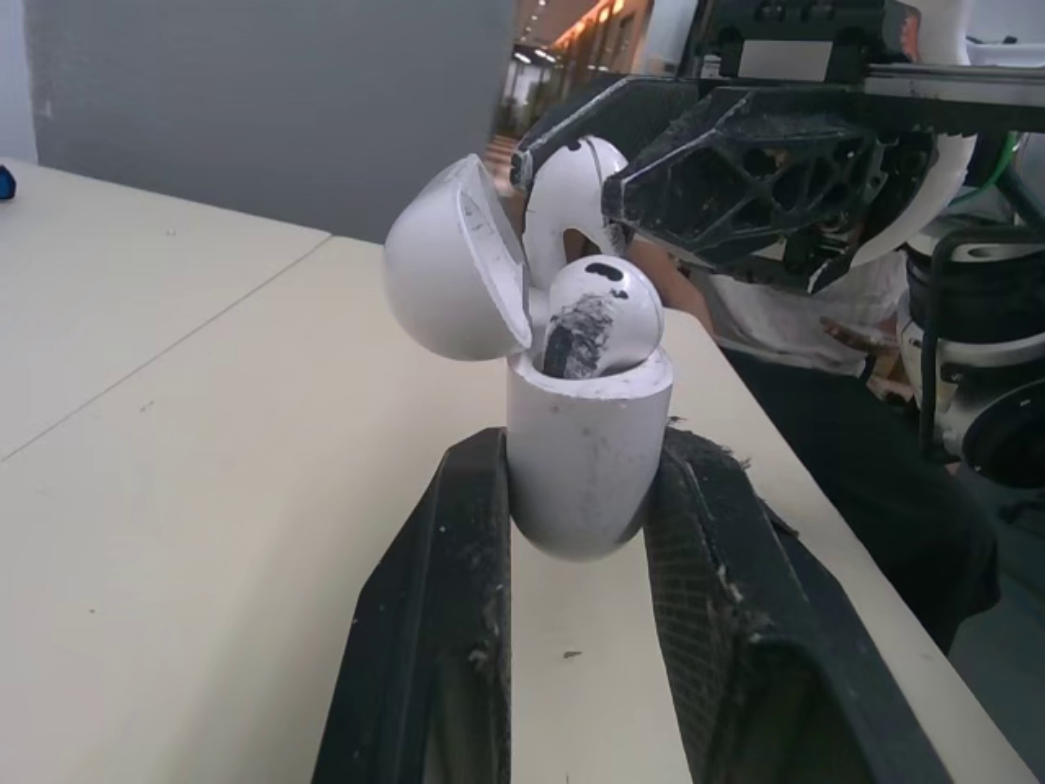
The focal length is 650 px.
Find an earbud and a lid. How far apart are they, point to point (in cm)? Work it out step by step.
Earbud: pixel (604, 306), depth ≈ 7.7 cm
Lid: pixel (454, 262), depth ≈ 7.4 cm
Difference in the image plane ≈ 1.8 cm
Depth difference = 7.7 − 7.4 = 0.3 cm
Distance = √(difference in the image plane² + depth difference²) = √(1.8² + 0.3²) = 1.8 cm
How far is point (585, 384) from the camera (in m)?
0.074
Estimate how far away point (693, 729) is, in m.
0.070
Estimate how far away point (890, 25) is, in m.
0.129
